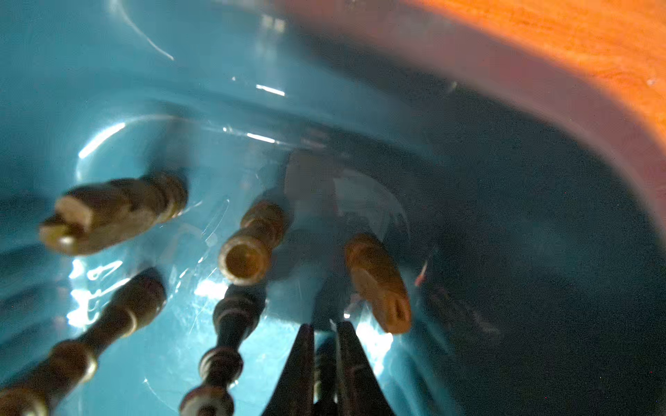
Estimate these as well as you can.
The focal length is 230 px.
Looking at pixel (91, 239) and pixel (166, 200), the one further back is pixel (166, 200).
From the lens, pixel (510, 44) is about 0.086 meters away.
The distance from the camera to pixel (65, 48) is 0.062 meters.
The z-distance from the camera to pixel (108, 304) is 0.081 meters.
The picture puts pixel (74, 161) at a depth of 0.074 meters.
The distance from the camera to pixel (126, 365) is 0.104 meters.
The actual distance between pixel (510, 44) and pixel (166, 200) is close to 0.132 meters.
